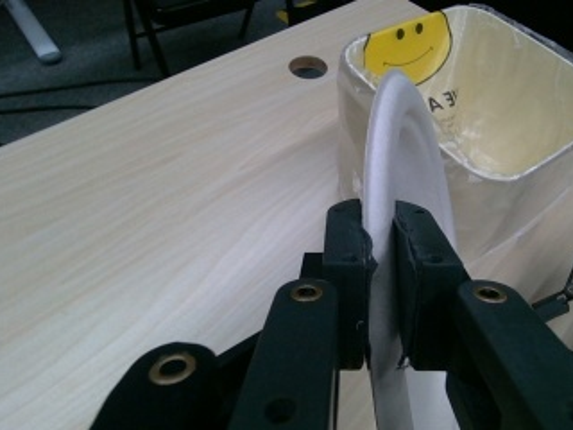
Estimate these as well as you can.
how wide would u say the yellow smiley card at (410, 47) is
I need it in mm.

I'd estimate 54 mm.

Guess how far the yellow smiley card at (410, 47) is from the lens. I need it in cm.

It's about 31.8 cm away.

